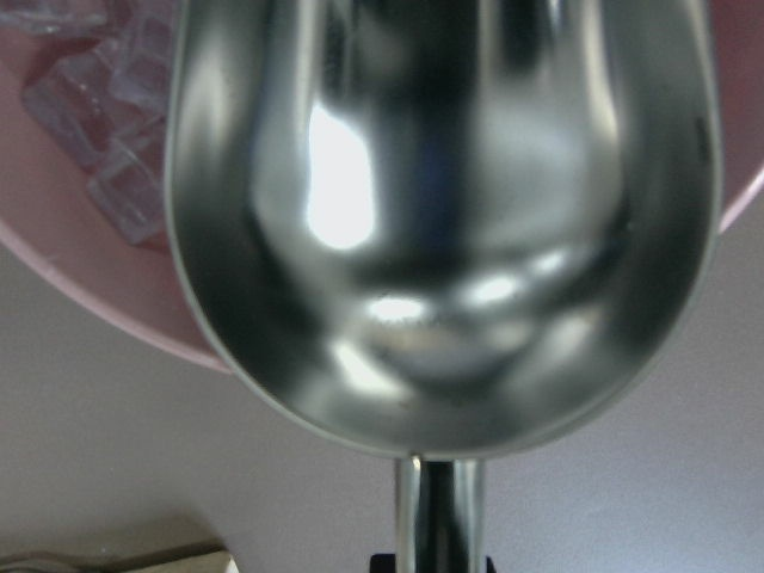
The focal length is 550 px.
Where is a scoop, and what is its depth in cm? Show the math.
Pixel: (444, 208)
Edges: (184, 286), (695, 286)
Span in pixels = 695 - 184 = 511 px
Real span ≈ 10.0 cm
Depth = focal length × real span / span in pixels = 550 × 10.0 / 511 = 10.8 cm
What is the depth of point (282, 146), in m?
0.115
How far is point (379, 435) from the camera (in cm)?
10.3
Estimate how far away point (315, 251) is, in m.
0.115
